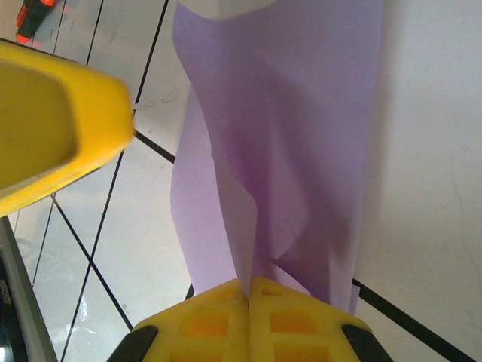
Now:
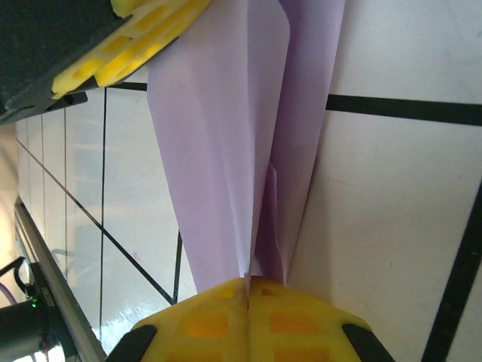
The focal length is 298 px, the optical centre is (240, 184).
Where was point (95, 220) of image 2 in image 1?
[83, 248]
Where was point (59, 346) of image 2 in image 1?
[8, 350]
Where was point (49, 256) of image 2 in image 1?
[15, 249]
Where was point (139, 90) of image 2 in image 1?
[166, 160]
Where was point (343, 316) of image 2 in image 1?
on the gripper
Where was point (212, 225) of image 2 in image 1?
hidden
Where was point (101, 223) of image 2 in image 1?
[90, 255]
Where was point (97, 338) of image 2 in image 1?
[57, 360]
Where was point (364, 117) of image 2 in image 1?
[387, 319]
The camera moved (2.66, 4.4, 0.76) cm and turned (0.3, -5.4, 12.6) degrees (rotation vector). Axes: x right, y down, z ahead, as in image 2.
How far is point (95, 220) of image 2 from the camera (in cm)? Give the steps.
Match in image 1: (83, 248)
Lens distortion: small
With the camera's turn undone = (83, 248) rotated by (-0.3, 5.4, -12.6) degrees = (134, 275)
Parallax in y = 275 − 220 = 55 px
Pixels from centre = 275 − 184 = 91 px
Depth = (focal length × move down − pixels from centre × move ahead) ÷ parallax = (298 × 4.4 − 91 × 0.76) ÷ 55 = (1311.2 − 69.16) ÷ 55 = 1242.04 ÷ 55 = 22.6 cm
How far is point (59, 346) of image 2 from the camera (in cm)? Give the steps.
Match in image 1: (8, 350)
Lens distortion: small
With the camera's turn undone = (8, 350) rotated by (-0.3, 5.4, -12.6) degrees = (88, 383)
Parallax in y = 383 − 346 = 37 px
Pixels from centre = 383 − 184 = 199 px
Depth = (focal length × move down − pixels from centre × move ahead) ÷ parallax = (298 × 4.4 − 199 × 0.76) ÷ 37 = (1311.2 − 151.24) ÷ 37 = 1159.96 ÷ 37 = 31.4 cm
